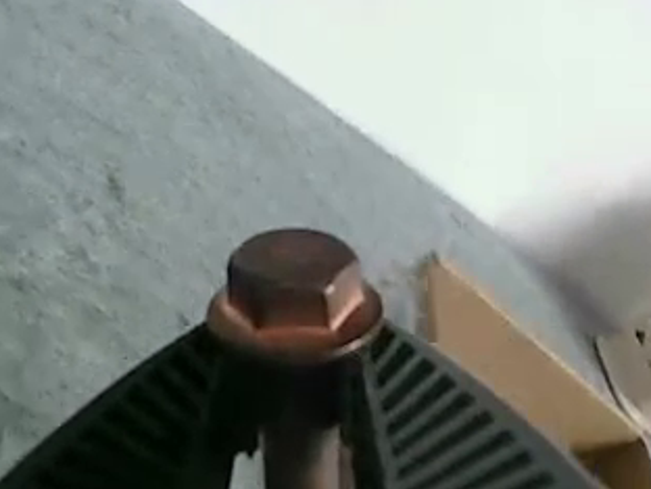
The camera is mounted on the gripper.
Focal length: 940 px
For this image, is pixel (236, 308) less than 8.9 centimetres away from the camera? No
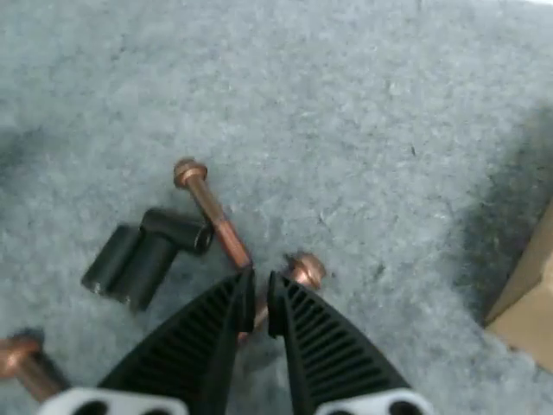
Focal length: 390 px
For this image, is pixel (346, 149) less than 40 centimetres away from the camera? Yes
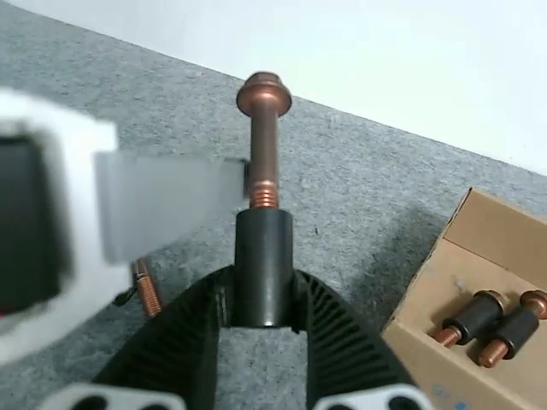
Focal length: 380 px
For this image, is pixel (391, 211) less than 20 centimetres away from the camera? No
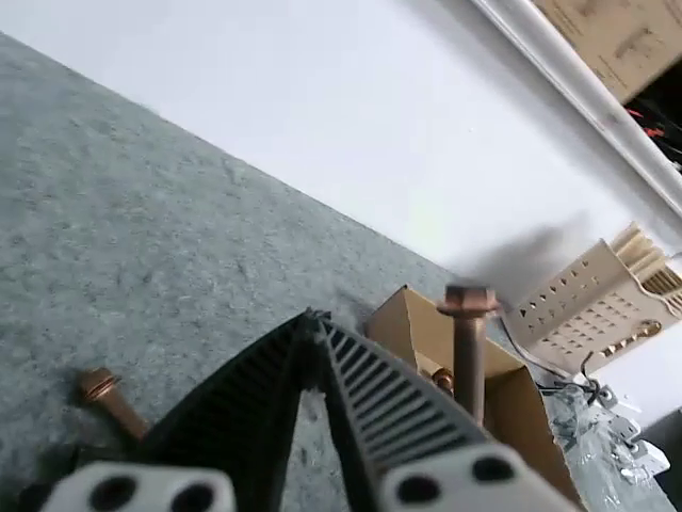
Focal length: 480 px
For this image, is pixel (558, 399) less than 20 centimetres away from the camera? No
